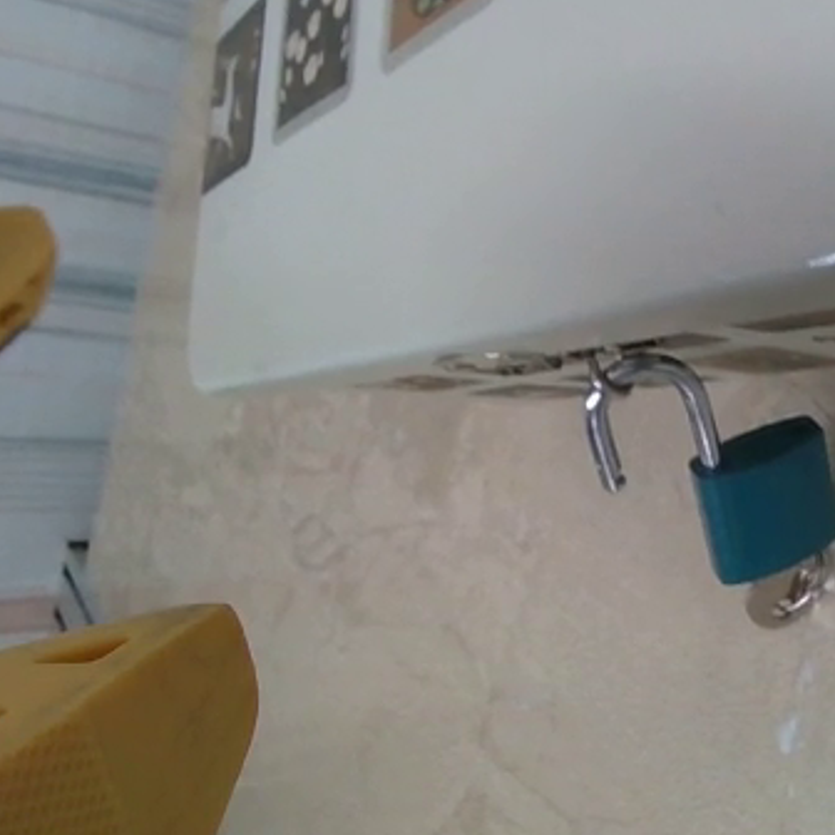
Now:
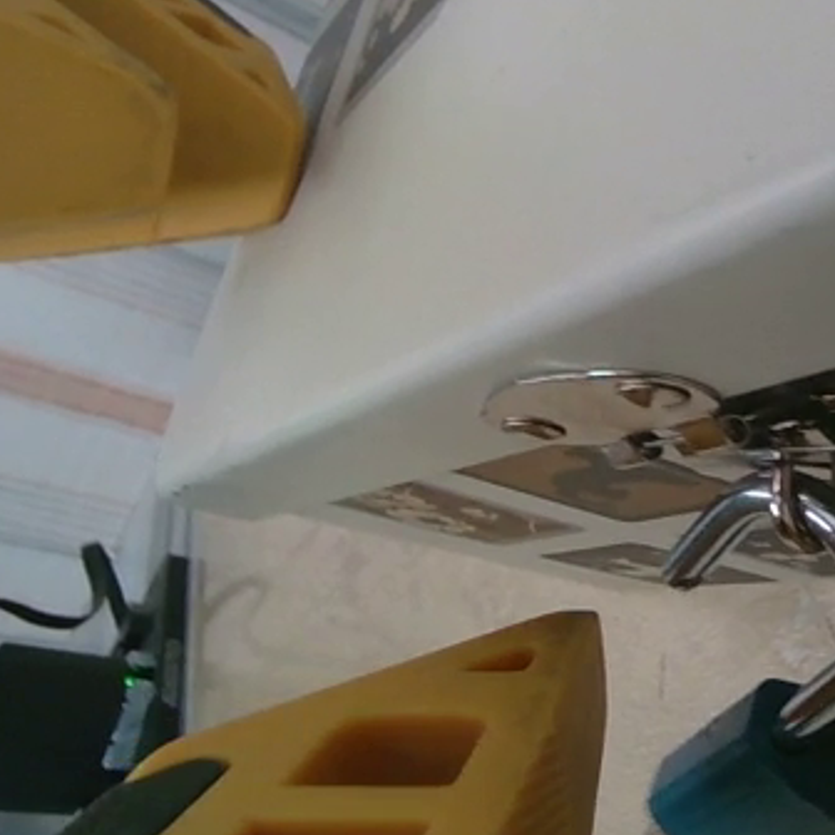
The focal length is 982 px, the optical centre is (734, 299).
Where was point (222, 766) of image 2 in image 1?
on the gripper
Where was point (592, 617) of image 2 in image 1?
on the gripper
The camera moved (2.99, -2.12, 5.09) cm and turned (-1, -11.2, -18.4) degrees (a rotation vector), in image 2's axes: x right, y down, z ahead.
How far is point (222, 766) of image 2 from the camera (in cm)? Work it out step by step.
Same point in image 1: it moves with the camera, so can't triangulate
Depth ≈ 6.4 cm
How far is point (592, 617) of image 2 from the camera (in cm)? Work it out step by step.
Same point in image 1: it moves with the camera, so can't triangulate
Depth ≈ 9.0 cm
